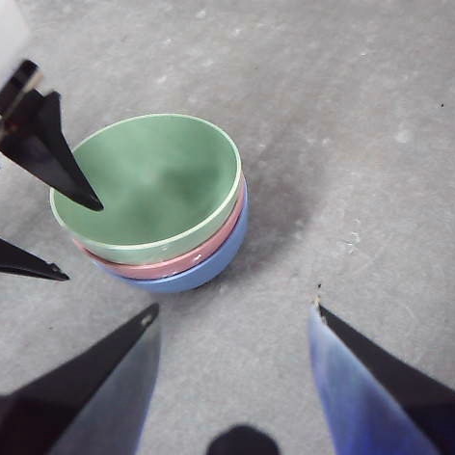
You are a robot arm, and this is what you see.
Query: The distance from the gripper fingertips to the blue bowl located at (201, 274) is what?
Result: approximately 21.5 cm
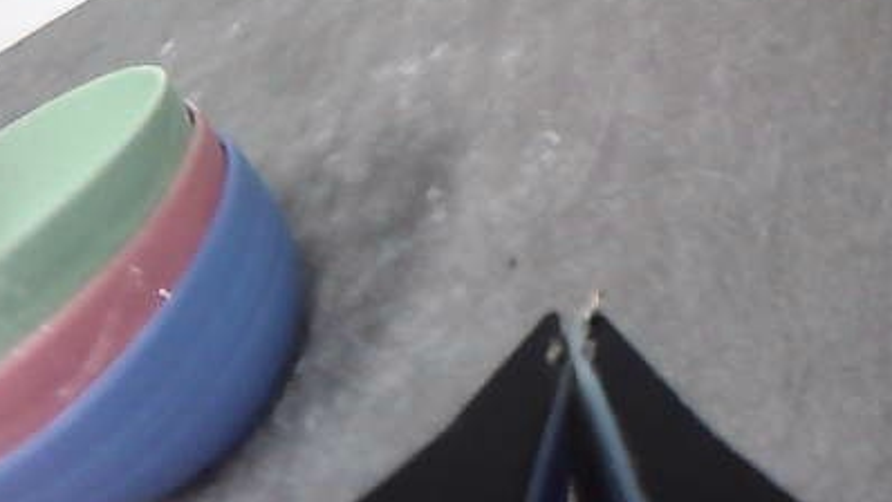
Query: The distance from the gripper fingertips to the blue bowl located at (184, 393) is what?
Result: approximately 22.3 cm
